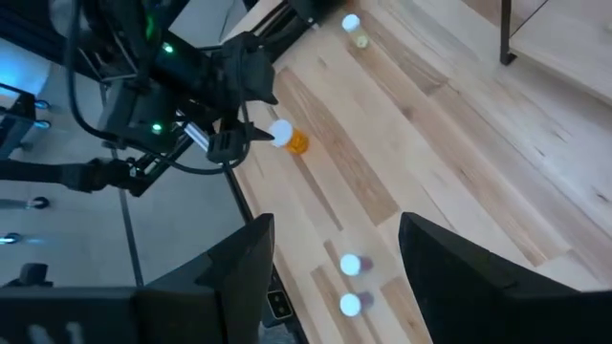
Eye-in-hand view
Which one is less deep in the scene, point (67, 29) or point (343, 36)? point (67, 29)
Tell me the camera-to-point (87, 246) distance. 220.2cm
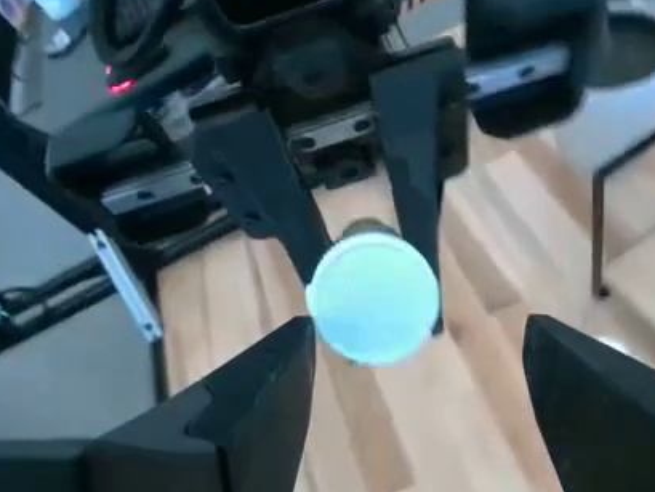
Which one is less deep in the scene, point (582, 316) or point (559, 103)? point (559, 103)
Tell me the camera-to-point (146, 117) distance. 17.8cm
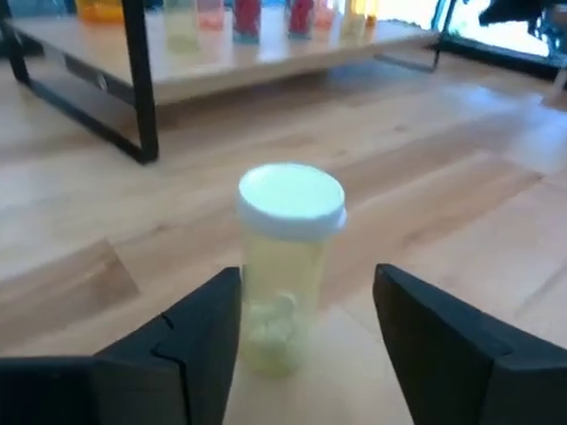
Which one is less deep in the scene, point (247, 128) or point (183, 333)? point (183, 333)
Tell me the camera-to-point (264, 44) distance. 31.3cm
